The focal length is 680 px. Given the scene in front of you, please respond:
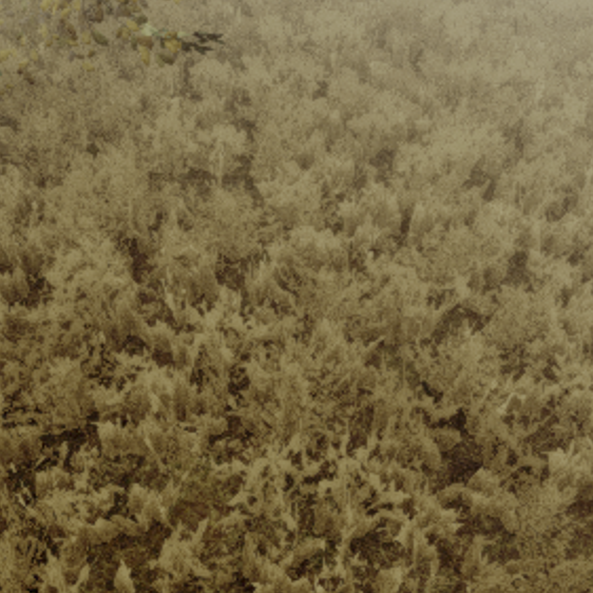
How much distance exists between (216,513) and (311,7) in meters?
6.32

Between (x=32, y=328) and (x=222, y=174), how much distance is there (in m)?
2.15

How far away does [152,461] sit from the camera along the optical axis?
422cm

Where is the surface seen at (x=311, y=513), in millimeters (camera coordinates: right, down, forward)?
(86, 1261, 4057)

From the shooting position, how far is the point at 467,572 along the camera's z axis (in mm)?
3825

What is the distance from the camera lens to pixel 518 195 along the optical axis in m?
6.11

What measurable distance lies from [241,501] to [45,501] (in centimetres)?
103

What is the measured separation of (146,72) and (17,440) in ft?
14.7

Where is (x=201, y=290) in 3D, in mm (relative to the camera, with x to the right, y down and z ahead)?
(-720, -63, 5121)

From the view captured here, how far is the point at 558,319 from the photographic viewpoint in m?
4.96

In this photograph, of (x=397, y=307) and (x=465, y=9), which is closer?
(x=397, y=307)

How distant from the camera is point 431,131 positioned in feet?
21.6

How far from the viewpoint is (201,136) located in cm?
596

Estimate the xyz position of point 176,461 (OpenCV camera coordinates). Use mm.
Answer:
(-741, 999, 4229)

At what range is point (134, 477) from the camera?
13.6 ft

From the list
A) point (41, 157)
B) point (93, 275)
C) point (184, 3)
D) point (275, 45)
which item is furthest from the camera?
point (184, 3)

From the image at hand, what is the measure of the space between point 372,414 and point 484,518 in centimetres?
92

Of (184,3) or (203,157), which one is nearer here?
(203,157)

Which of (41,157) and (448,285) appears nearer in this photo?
(448,285)

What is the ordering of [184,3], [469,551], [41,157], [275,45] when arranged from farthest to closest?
[184,3] → [275,45] → [41,157] → [469,551]

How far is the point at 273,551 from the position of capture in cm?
370

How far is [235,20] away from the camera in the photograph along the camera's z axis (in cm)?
778

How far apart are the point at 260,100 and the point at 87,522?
174 inches
